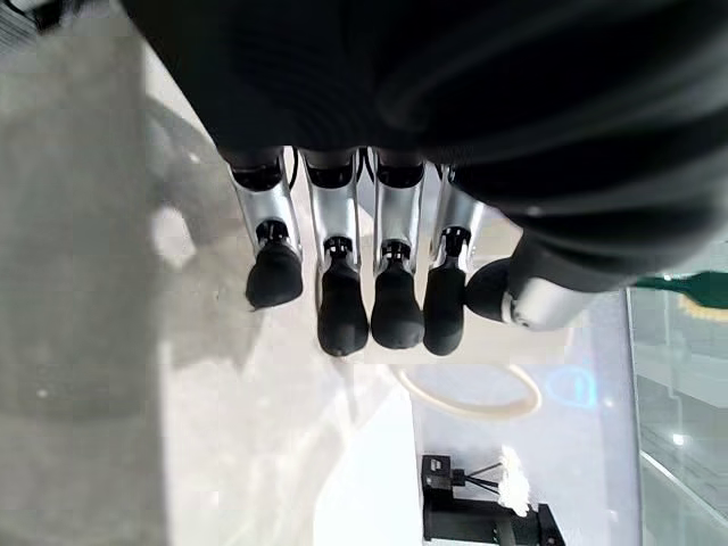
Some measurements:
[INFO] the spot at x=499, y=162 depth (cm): 6.3
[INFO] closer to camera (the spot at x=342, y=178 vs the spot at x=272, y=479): spot at x=342, y=178
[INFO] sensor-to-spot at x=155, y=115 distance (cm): 12.2
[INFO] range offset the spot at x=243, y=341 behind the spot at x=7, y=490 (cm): 7.0
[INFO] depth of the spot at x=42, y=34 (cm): 10.9
